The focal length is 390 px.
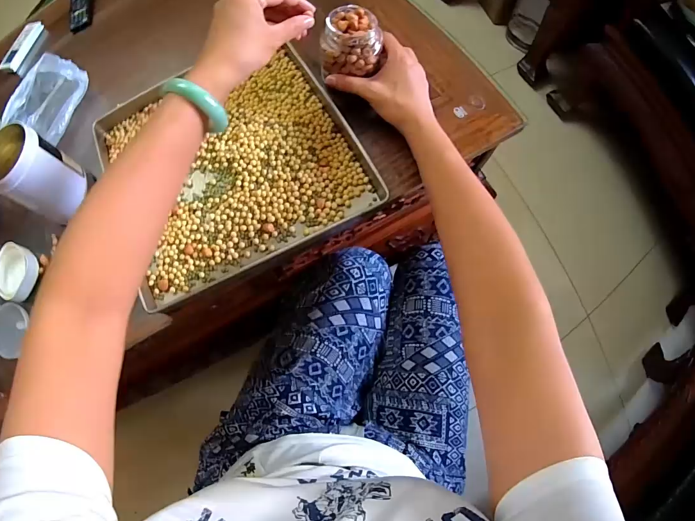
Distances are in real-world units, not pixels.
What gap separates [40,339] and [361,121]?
416 millimetres

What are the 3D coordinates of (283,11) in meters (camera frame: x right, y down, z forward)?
(-0.051, -0.247, 0.330)

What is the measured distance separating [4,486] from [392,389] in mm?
474

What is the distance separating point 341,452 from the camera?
1.365 ft

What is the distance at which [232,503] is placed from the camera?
9.78 inches

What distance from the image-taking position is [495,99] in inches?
19.04

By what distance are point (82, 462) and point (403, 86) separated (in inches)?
17.78

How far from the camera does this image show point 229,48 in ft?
0.938

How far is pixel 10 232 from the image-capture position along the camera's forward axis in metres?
0.553

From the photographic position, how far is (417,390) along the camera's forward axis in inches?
19.85

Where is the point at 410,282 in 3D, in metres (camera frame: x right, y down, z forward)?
(0.087, 0.029, 0.535)

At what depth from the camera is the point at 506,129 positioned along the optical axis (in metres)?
0.474

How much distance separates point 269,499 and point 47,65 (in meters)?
0.627

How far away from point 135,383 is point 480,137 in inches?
26.13

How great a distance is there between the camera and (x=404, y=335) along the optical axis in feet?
1.719

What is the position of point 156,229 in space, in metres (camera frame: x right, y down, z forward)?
(-0.155, -0.026, 0.295)

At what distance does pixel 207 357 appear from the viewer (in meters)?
0.626

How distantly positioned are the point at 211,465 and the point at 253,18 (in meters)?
0.553
